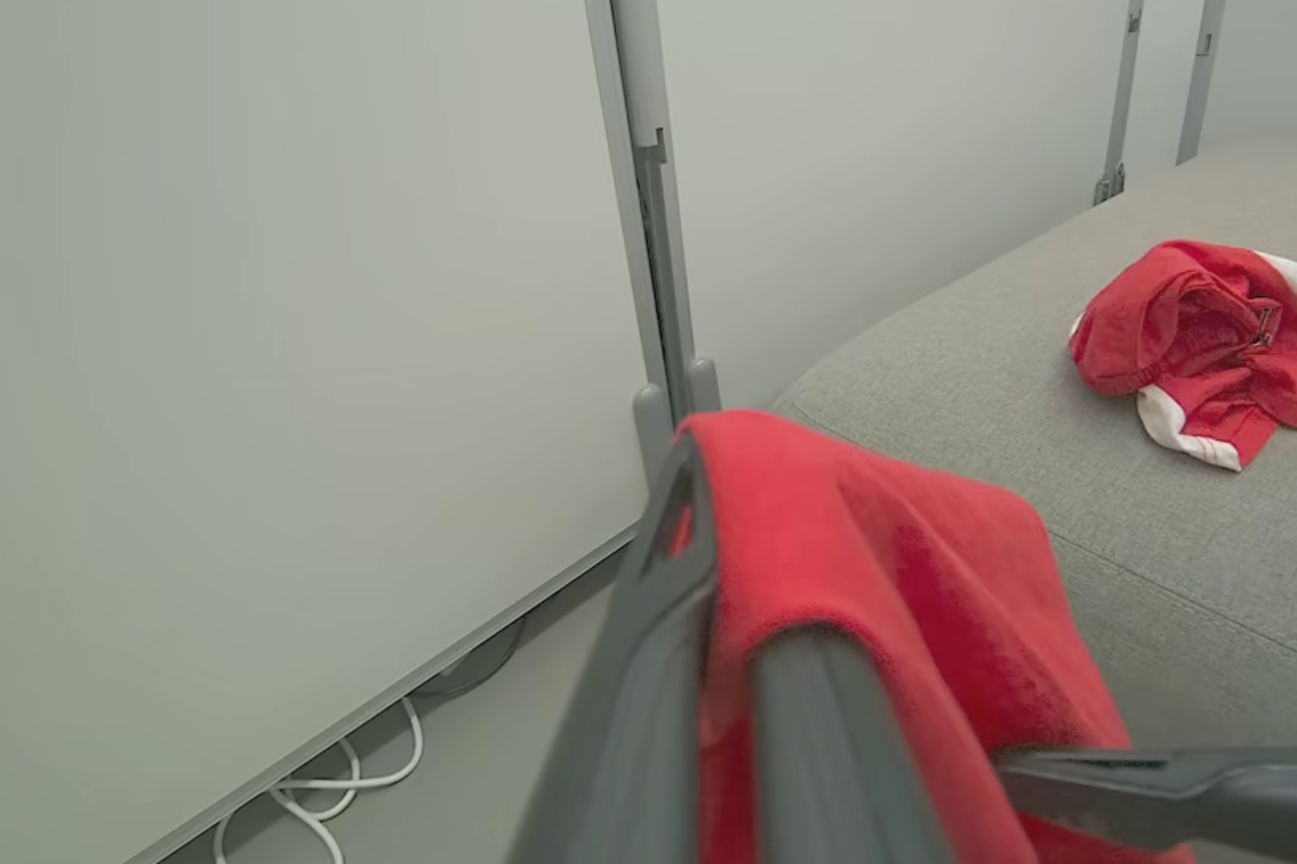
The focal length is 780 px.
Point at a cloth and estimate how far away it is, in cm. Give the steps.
Location: (1213, 333)
Opposite edges: (1212, 246), (1255, 454)
Span in the image = sqrt((1255 - 1212)^2 + (454 - 246)^2) = 212 px
Actual span ≈ 13.0 cm
Distance = focal length * actual span / span in the image = 780 * 13.0 / 212 = 47.8 cm
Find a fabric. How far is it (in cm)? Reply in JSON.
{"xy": [1256, 584], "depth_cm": 39.0}
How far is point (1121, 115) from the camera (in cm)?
139.5
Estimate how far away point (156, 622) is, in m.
0.568
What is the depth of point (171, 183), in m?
0.496
